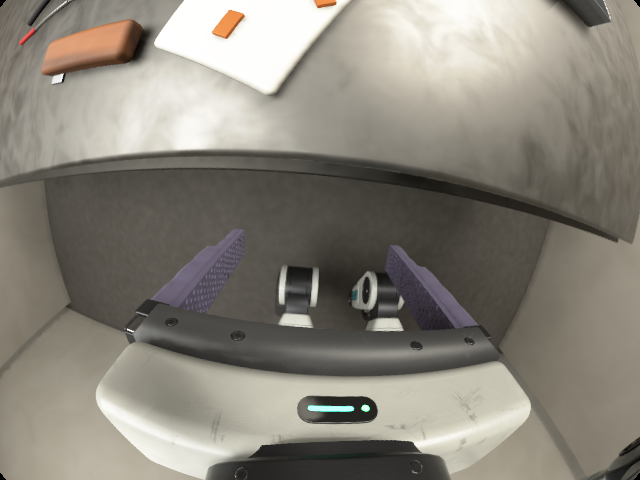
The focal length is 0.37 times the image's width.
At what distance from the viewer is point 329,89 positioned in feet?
0.53

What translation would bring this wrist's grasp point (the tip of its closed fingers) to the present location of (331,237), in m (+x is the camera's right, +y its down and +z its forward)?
(0.053, -0.020, 0.839)

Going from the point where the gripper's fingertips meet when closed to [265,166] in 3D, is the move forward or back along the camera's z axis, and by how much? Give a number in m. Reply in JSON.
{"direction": "forward", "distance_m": 0.025}

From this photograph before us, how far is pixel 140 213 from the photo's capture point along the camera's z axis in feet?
3.21

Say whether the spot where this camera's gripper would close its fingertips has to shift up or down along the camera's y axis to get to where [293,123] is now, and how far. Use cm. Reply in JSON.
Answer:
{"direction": "up", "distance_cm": 9.9}

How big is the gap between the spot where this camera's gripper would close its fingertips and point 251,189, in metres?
0.84

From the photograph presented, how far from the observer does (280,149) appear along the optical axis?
0.18 metres

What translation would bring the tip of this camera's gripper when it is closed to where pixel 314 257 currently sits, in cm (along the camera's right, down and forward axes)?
(-2.2, 7.0, 86.9)

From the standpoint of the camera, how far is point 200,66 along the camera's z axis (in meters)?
0.15

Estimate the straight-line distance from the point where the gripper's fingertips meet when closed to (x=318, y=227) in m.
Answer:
0.82

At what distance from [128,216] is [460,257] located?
5.827 feet

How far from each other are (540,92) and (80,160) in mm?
532

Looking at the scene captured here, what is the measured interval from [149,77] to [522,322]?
80.59 inches

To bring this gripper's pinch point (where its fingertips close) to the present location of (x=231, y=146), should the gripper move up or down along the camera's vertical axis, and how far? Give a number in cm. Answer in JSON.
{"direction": "up", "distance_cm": 8.4}

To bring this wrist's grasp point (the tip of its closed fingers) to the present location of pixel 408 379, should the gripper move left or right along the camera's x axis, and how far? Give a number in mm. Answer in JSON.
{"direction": "right", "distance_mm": 28}

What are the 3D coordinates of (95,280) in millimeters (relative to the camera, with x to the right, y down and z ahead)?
(-1552, 280, 1111)

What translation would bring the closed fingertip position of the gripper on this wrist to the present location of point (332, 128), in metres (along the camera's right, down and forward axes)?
(0.013, -0.096, -0.037)

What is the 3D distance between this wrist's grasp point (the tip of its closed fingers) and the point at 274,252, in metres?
0.88

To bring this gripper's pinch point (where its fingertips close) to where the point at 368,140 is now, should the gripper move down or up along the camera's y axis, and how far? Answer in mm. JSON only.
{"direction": "up", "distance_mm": 88}

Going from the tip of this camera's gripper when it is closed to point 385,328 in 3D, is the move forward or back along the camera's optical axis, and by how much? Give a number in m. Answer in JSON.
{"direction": "forward", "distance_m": 0.402}
